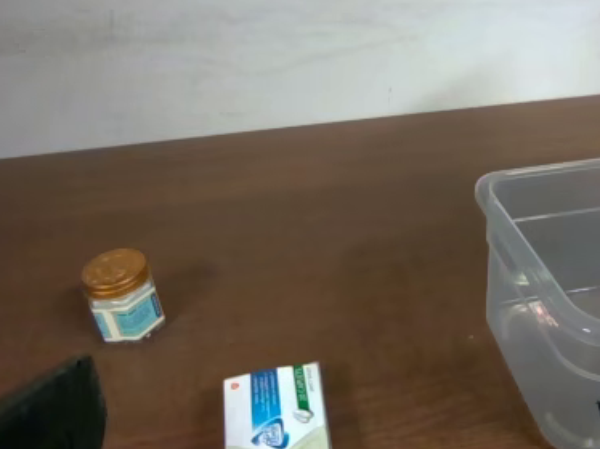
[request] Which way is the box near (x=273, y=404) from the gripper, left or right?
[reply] left
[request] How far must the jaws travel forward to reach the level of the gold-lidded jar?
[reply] 7.2 inches
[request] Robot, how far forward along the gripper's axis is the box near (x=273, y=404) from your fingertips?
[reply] 4.5 inches
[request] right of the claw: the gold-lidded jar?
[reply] no
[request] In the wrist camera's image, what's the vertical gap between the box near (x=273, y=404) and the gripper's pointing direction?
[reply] down 5.2 inches
